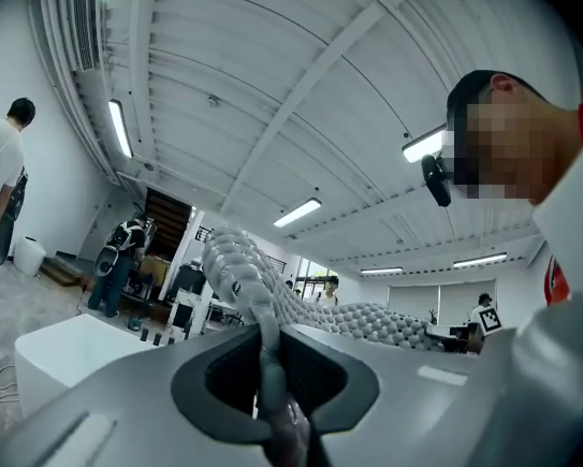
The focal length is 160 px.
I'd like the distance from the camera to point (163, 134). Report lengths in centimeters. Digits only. 226.0
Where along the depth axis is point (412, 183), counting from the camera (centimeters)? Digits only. 275.2
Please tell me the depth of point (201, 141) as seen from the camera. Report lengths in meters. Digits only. 2.470
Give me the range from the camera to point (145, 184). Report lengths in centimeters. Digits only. 308.9
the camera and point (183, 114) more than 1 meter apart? yes
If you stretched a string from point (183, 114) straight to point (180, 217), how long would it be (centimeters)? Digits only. 267.9
